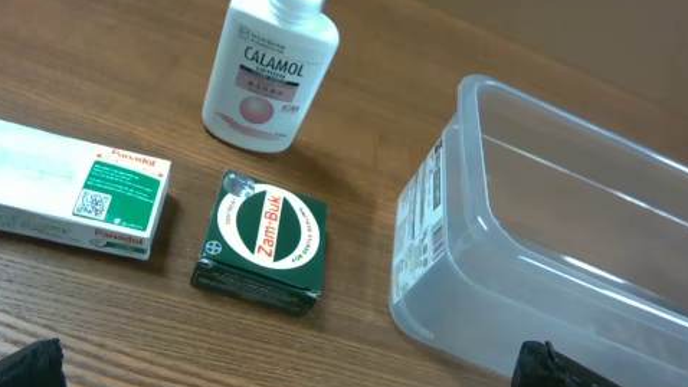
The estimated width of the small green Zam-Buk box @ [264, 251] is 60 millimetres.
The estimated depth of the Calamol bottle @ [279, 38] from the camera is 243 millimetres.
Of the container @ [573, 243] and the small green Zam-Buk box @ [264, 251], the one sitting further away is the container.
